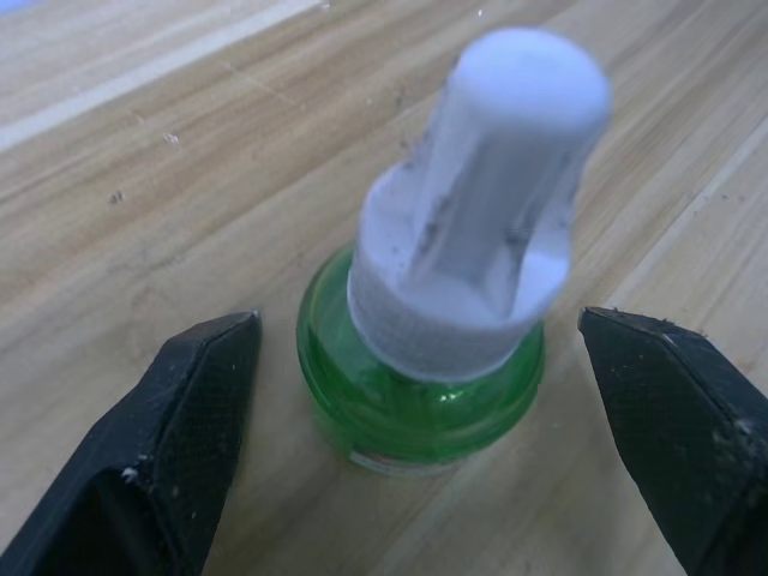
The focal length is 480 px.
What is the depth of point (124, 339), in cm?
10.4
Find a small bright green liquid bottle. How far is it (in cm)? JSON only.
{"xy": [399, 425], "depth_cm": 7.2}
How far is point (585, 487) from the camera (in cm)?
9.5
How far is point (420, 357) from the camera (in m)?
0.06
